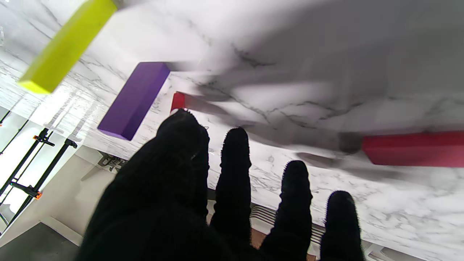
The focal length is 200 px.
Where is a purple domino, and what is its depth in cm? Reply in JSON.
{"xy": [120, 123], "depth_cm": 9.0}
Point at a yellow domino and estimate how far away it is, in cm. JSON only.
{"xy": [53, 62], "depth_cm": 6.6}
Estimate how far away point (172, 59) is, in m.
0.096
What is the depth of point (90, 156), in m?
0.857
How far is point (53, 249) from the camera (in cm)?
71.2
